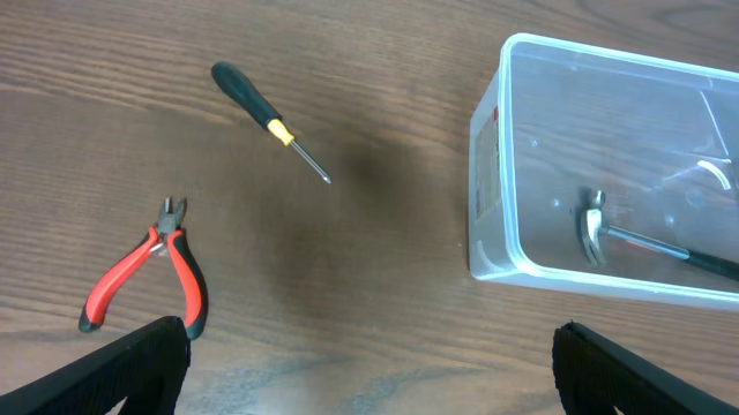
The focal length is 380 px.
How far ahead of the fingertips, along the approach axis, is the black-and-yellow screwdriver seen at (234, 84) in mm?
280 millimetres or so.
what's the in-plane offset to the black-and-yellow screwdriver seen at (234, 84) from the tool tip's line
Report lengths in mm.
124 millimetres to the left and 24 millimetres up should do it.
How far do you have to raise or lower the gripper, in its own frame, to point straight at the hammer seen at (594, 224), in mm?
In the gripper's frame, the vertical correction needed to align with the hammer seen at (594, 224) is 91 millimetres down.
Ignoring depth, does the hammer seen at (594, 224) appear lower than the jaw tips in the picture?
No.
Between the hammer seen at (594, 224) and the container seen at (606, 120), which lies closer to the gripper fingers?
Go with the hammer.
